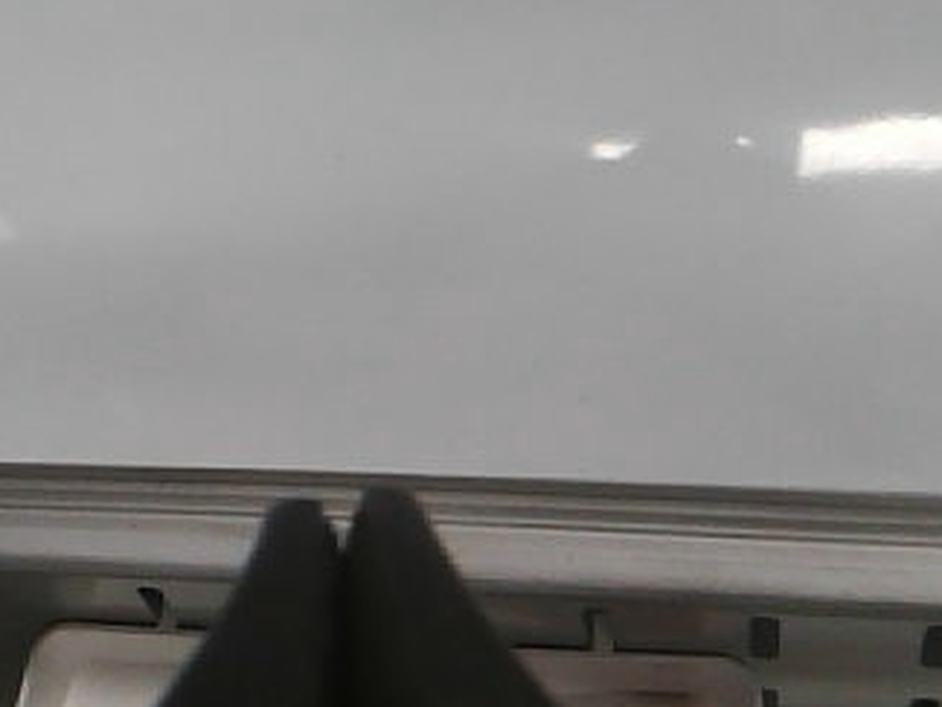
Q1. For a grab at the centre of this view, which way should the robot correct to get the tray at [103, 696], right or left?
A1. left

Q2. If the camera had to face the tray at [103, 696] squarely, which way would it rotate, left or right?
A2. left

